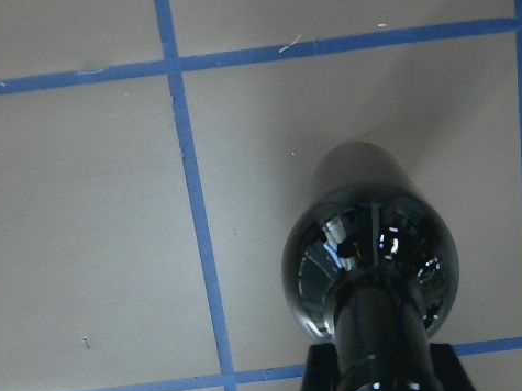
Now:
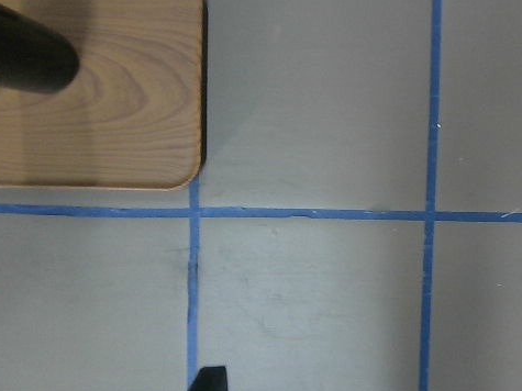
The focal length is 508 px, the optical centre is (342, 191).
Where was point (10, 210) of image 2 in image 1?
out of view
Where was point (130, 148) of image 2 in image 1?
out of view
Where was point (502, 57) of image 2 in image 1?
out of view
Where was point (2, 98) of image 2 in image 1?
out of view
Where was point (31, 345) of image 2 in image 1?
out of view
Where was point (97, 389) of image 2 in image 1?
out of view
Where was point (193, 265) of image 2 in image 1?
out of view
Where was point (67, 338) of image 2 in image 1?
out of view
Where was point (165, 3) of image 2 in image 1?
out of view
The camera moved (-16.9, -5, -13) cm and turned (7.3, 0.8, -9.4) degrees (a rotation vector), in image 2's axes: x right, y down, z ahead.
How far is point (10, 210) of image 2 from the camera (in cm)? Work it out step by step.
Same point in image 1: out of view, so can't triangulate
Depth by eye ≈ 52.2 cm
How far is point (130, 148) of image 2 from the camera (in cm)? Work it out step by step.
Same point in image 1: out of view, so can't triangulate
Depth by eye ≈ 51.4 cm
